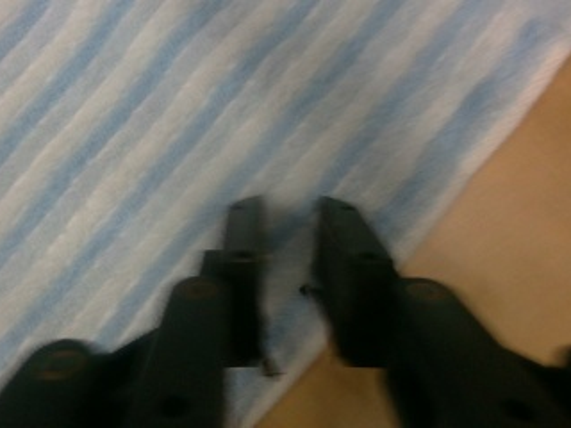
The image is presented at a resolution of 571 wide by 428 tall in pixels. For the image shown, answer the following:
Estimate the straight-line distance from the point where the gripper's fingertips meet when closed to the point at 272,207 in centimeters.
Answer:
1.5

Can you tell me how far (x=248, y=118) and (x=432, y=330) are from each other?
67 millimetres

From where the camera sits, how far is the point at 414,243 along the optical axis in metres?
0.116

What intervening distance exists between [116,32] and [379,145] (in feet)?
0.259

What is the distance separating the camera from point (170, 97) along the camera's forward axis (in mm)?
103

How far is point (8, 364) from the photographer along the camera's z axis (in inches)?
3.78

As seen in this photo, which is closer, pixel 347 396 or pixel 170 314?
pixel 170 314

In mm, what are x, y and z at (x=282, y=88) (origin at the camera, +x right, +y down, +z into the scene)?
(-1, -33, 102)

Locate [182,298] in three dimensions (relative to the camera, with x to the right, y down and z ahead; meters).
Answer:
(-0.018, 0.015, 0.068)

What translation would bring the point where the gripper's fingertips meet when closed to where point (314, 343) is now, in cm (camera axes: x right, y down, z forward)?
(1.0, 3.2, 0.3)

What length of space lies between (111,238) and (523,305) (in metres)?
0.121

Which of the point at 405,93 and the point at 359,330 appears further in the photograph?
the point at 405,93

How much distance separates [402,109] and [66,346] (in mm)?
107

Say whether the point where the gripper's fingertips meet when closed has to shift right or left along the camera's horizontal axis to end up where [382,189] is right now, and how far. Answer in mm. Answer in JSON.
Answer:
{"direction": "right", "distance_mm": 25}

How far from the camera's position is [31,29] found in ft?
0.341

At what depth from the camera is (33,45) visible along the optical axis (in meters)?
0.104

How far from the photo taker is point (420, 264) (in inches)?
4.61

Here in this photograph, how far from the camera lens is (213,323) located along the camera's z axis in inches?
2.46

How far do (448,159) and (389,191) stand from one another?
31 mm

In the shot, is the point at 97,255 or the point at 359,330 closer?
the point at 359,330

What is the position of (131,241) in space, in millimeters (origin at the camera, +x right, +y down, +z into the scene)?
(-42, 7, 101)

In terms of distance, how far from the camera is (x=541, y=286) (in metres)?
0.122

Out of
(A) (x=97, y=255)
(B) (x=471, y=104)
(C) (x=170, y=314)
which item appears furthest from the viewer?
(B) (x=471, y=104)

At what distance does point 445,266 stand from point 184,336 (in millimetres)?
86

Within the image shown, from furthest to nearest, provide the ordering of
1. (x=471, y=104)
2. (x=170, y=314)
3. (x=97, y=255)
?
(x=471, y=104) → (x=97, y=255) → (x=170, y=314)

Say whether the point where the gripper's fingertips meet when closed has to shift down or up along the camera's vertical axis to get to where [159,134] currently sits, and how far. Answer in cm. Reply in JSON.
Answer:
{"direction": "up", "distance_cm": 2.8}

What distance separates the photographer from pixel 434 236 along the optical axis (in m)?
0.118
